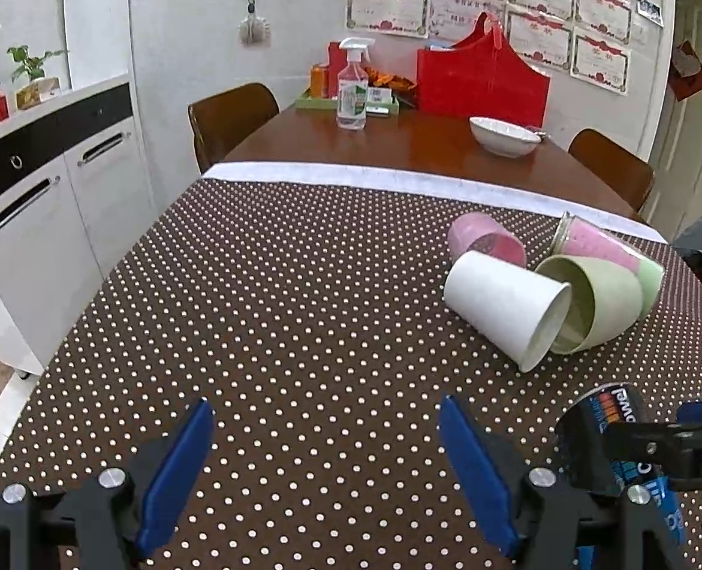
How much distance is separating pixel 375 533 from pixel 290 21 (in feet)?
4.57

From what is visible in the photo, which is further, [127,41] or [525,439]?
[127,41]

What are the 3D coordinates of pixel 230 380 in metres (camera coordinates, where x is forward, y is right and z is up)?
(0.242, -0.084, -0.066)

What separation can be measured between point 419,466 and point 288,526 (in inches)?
3.38

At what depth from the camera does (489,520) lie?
0.07m

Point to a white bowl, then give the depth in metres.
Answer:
(502, 135), 0.697 metres

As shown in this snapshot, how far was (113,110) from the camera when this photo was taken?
42.48 inches

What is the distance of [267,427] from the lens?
216 millimetres

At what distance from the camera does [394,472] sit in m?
0.20

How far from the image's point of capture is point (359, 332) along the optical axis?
11.33 inches

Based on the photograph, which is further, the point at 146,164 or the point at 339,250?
the point at 146,164

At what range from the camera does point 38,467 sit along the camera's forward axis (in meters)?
0.16

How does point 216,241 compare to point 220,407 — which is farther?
point 216,241

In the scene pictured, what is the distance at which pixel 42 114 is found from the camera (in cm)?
72.8

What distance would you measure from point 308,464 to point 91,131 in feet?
4.45

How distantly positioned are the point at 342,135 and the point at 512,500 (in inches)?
30.12

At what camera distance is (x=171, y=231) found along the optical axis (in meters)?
0.39

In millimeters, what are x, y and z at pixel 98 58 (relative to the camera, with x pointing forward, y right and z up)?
(1052, -1021, 978)
